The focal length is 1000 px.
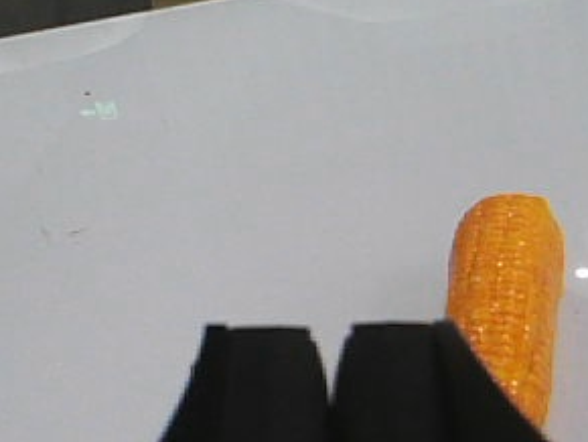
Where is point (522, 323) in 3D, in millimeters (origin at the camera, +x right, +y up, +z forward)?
(80, -35, 352)

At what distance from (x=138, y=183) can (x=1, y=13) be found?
72.4 centimetres

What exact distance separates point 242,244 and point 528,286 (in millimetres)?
187

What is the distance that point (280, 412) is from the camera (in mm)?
103

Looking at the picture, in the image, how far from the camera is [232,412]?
10.3 cm

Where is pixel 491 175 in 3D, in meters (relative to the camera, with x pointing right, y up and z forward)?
(0.103, 0.024, 0.515)

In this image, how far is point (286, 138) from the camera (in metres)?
0.611

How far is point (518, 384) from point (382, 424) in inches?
9.50

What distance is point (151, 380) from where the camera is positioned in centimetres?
43.8

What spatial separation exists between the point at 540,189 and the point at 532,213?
9.7 centimetres

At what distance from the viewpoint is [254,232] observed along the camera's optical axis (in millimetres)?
525

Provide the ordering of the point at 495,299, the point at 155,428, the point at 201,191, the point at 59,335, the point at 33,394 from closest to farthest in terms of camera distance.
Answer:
the point at 495,299 < the point at 155,428 < the point at 33,394 < the point at 59,335 < the point at 201,191

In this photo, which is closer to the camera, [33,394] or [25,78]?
[33,394]

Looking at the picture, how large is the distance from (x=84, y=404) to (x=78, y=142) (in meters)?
0.285

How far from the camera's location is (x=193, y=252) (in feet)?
1.709

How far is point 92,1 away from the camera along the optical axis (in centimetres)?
113.7

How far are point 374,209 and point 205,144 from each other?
15.7cm

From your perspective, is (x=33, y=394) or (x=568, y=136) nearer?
(x=33, y=394)

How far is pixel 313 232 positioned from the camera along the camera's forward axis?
1.676ft

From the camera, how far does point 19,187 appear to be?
64.1cm

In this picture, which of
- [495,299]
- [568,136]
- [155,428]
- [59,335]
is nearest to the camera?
[495,299]

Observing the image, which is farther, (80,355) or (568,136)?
(568,136)

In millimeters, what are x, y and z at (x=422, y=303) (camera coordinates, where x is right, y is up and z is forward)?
(56, -35, 438)
